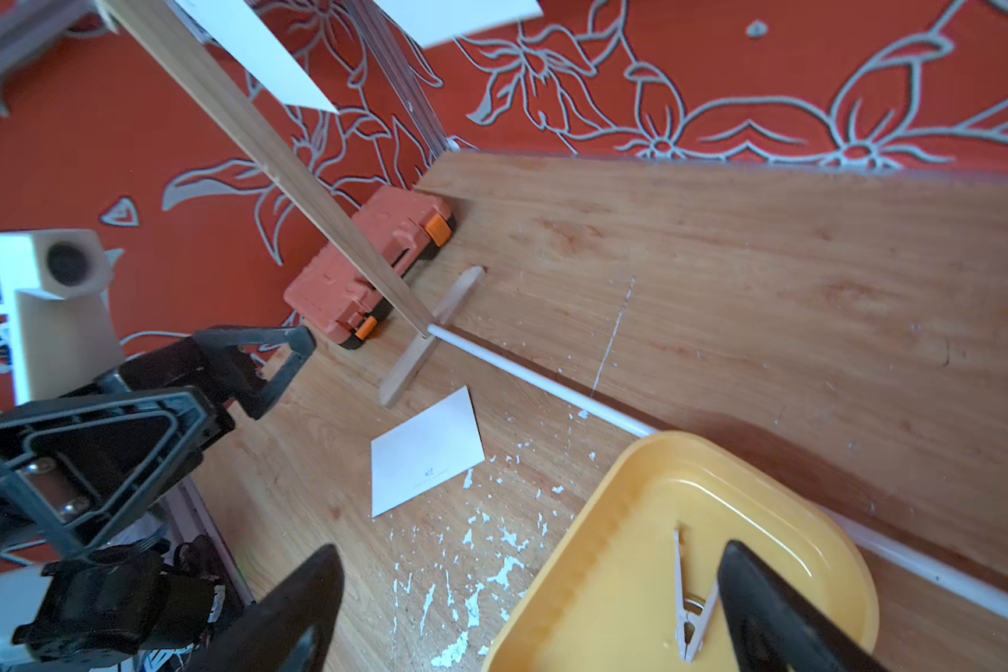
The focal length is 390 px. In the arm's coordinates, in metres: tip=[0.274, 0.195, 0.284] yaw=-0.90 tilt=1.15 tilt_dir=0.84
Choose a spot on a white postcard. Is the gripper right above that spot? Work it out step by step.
White postcard: at (428, 459)
Where the gripper would land: (659, 630)
Error right in the image: about -0.231 m
Error up in the image: about 0.156 m
Image right, in the arm's axes = (cos(yaw), sin(yaw)) = (cos(-0.90), sin(-0.90)) = (0.622, -0.783)
Image up, in the arm's axes = (-sin(yaw), cos(yaw)) = (0.783, 0.622)
Move = error right * image right + error up * image up = -0.231 * (0.622, -0.783) + 0.156 * (0.783, 0.622) = (-0.022, 0.278) m
Target = tip + move = (0.274, 0.195) + (-0.022, 0.278) = (0.252, 0.473) m
Length of the move = sqrt((-0.022)^2 + 0.278^2) = 0.279 m
Lined up (within 0.02 m)? 0.279 >= 0.02, so no
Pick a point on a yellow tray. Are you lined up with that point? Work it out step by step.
Yellow tray: at (621, 533)
Where the gripper would land: (659, 630)
Error right in the image: about -0.018 m
Error up in the image: about 0.064 m
Image right, in the arm's axes = (cos(yaw), sin(yaw)) = (cos(-0.90), sin(-0.90)) = (0.622, -0.783)
Image up, in the arm's axes = (-sin(yaw), cos(yaw)) = (0.783, 0.622)
Move = error right * image right + error up * image up = -0.018 * (0.622, -0.783) + 0.064 * (0.783, 0.622) = (0.039, 0.054) m
Target = tip + move = (0.274, 0.195) + (0.039, 0.054) = (0.313, 0.249) m
Length of the move = sqrt(0.039^2 + 0.054^2) = 0.067 m
Lined up (within 0.02 m)? 0.067 >= 0.02, so no
